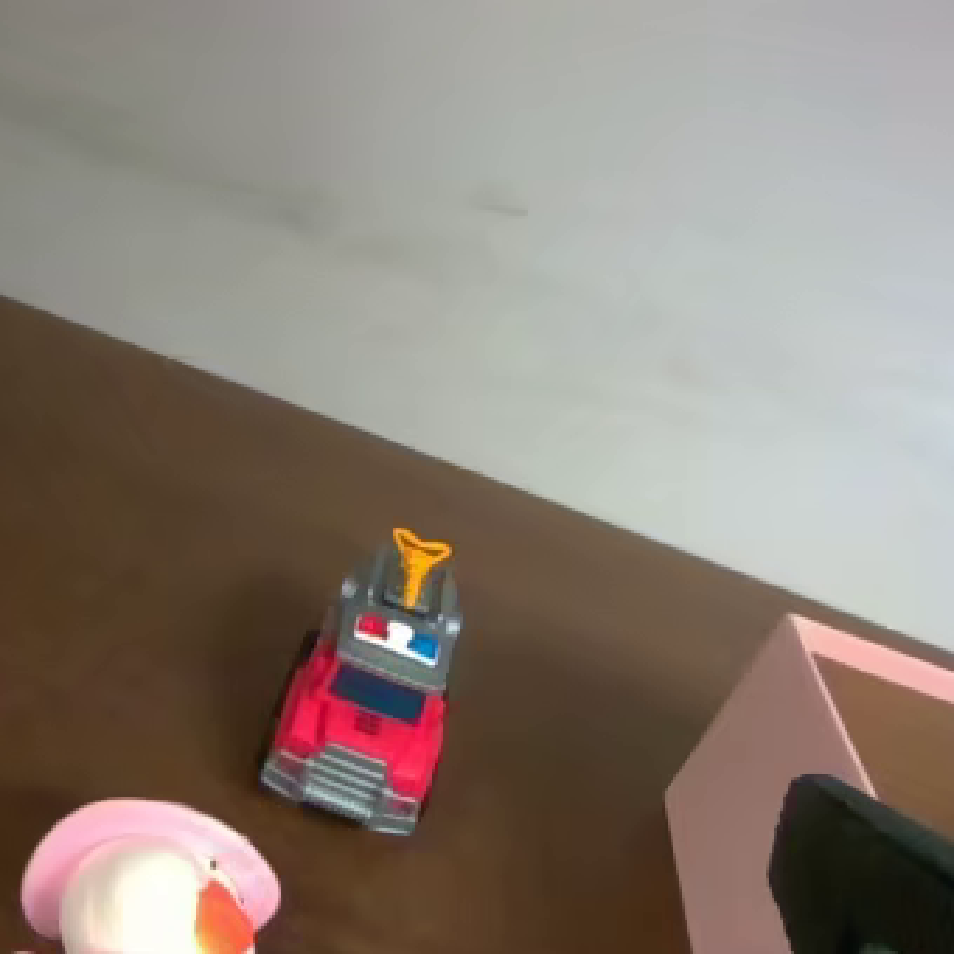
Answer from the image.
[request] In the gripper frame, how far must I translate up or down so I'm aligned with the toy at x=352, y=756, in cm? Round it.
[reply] down 14
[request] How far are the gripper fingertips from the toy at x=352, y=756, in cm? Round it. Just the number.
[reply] 22
